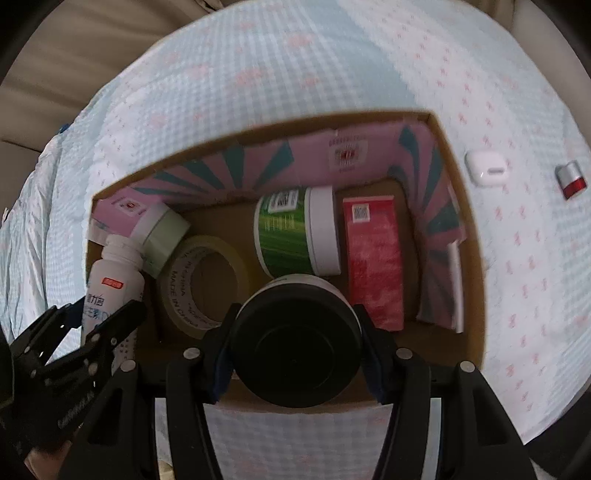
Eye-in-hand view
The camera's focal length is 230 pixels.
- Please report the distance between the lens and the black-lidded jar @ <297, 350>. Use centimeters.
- 7.4 centimeters.
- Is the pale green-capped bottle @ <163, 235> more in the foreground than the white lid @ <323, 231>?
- Nope.
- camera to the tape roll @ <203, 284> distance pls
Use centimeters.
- 22.0 centimeters.
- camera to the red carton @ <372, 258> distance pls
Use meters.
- 0.154 meters.
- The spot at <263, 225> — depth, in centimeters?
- 14.9 centimeters.
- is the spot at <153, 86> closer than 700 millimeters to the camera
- Yep.
